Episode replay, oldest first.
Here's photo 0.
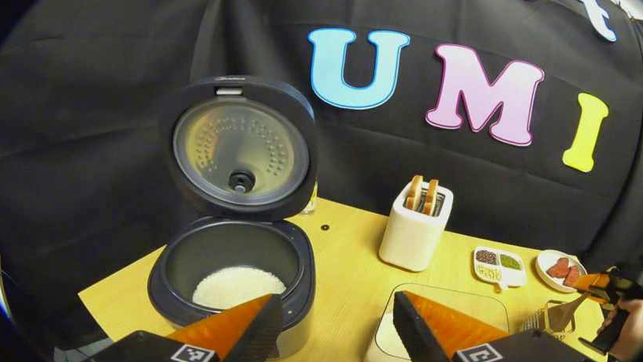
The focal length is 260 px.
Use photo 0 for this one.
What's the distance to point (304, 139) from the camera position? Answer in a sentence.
Point (304, 139) has a depth from the camera of 12.6 in.
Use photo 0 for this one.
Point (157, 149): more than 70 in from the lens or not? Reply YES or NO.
NO
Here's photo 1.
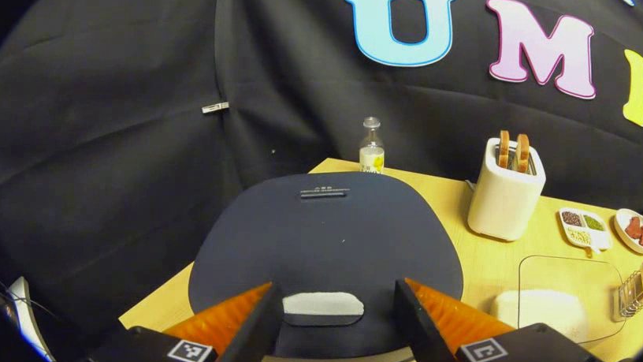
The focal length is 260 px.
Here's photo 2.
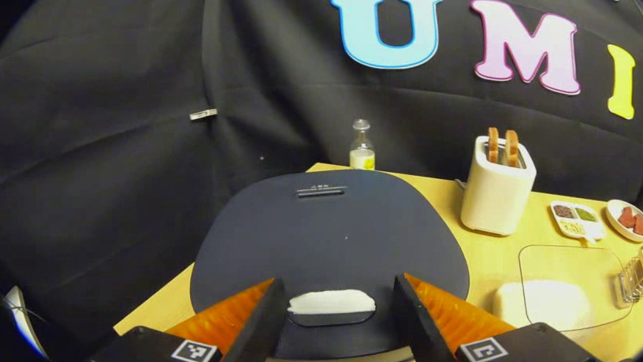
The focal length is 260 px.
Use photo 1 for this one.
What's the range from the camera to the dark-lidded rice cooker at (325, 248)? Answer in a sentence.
The dark-lidded rice cooker at (325, 248) is at a depth of 7.5 in.
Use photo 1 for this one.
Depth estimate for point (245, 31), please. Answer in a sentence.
The depth of point (245, 31) is 28.5 in.
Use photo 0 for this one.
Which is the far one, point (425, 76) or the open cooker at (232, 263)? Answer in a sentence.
Given point (425, 76) and the open cooker at (232, 263), the farther one from the lens is point (425, 76).
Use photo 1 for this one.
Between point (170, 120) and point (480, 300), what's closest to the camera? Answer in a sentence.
Checking point (170, 120) against point (480, 300), the one with less depth is point (480, 300).
